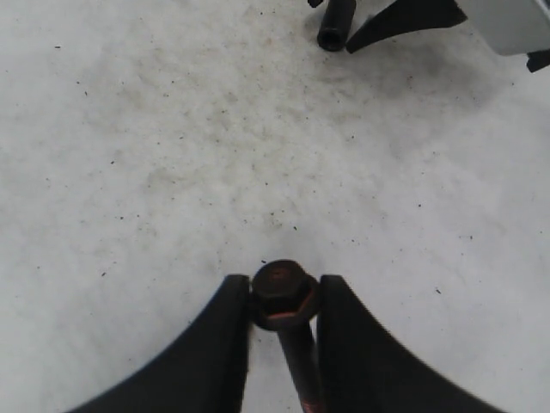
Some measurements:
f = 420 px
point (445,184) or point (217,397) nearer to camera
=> point (217,397)
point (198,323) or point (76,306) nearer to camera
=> point (198,323)
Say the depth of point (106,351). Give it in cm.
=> 17.4 centimeters
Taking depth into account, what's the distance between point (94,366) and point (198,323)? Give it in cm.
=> 10.9 centimeters
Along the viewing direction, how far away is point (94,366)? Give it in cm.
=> 17.1 centimeters
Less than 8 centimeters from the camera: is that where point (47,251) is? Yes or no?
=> no
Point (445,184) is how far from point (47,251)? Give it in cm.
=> 20.5 centimeters
